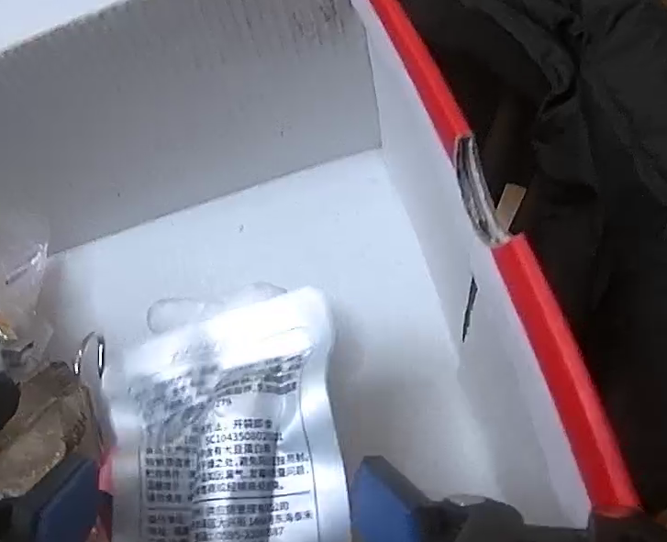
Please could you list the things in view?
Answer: I can see a white box with a red rim, a silver printed packet, some clear plastic, a brownish item, a metal ring, dark fabric and blue-and-black gripper fingers.
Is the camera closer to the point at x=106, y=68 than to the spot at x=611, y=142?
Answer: yes
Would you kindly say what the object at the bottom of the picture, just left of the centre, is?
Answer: It is a silver foil packet with dark printed text on it.
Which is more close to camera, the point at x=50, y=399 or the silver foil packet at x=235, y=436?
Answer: silver foil packet at x=235, y=436
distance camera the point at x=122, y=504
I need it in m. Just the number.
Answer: 0.141
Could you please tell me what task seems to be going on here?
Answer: A gripper seems to be picking up a packet from a box, or placing it inside.
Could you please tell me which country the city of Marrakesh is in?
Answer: Morocco
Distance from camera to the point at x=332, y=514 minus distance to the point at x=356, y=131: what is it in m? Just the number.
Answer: -0.128
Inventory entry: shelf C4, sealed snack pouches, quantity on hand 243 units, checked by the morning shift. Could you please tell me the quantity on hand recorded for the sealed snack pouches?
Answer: The recorded quantity on hand is 243 units.
